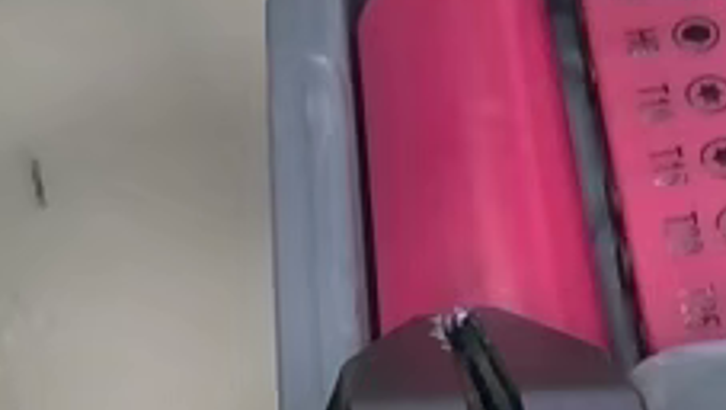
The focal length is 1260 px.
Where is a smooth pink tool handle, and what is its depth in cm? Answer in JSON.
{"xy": [474, 142], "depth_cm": 12.9}
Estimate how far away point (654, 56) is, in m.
0.13
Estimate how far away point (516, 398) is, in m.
0.08
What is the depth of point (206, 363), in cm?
13.8
